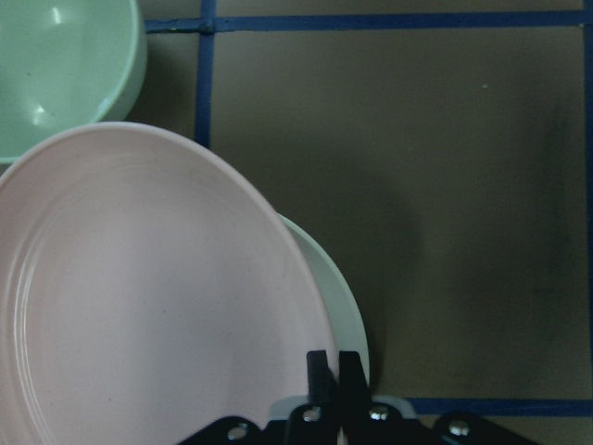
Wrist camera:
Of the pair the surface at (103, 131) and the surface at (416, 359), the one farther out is the surface at (416, 359).
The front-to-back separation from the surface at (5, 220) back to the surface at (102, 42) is 61 millimeters.
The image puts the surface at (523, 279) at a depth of 251 millimeters.
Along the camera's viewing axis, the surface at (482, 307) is 251 millimeters out.
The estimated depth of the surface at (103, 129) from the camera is 181 millimeters.
